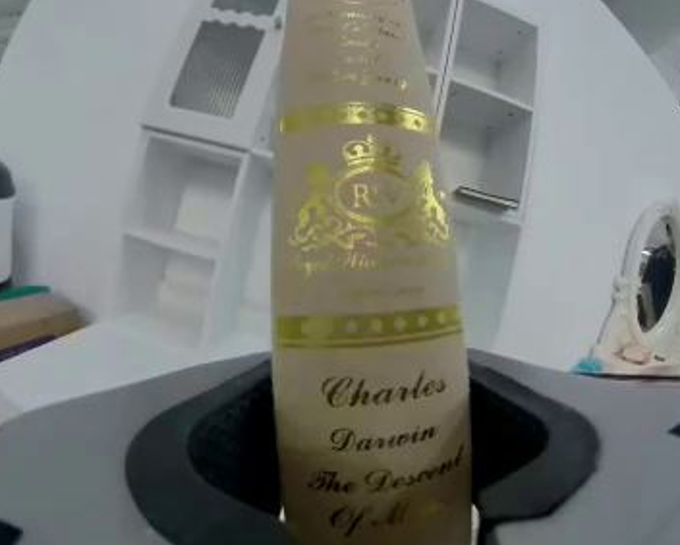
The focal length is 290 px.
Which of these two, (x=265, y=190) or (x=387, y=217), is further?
(x=265, y=190)

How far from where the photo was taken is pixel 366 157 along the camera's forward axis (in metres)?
0.075

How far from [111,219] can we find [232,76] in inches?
22.74

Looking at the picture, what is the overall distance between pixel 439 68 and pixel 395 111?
707 mm

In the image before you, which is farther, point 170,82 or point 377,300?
point 170,82

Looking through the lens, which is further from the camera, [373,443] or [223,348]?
[223,348]

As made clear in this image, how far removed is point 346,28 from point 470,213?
28.12 inches

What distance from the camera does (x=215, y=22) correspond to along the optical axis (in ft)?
1.750

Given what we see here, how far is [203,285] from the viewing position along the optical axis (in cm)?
87.4

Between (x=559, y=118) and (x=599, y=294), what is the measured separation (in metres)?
0.746

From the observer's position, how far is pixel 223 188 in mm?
838

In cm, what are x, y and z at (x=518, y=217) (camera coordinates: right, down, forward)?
(44.6, -12.4, 64.2)

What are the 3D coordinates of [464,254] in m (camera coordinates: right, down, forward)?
(0.403, -0.050, 0.897)

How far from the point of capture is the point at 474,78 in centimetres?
78.7

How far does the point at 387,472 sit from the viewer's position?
7.5 centimetres

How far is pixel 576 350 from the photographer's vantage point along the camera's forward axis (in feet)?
3.269

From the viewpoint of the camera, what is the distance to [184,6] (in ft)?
2.222
